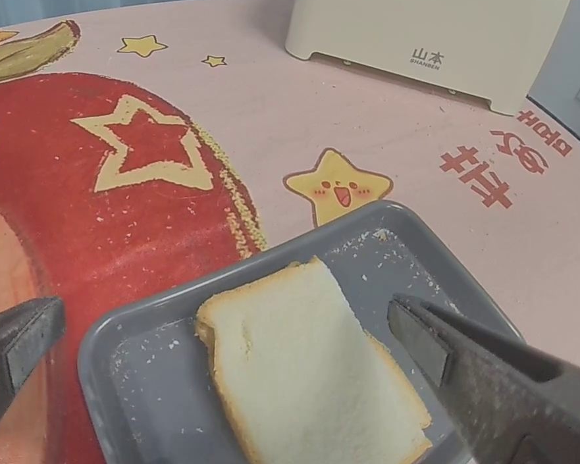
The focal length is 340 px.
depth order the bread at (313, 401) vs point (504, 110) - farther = point (504, 110)
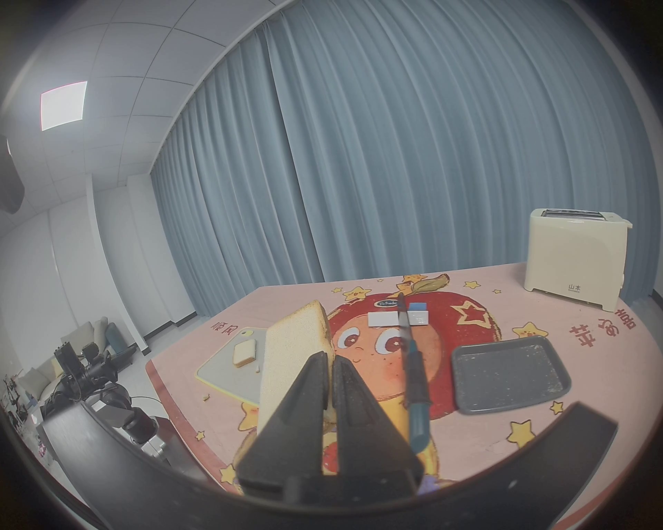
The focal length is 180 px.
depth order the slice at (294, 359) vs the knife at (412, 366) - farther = the knife
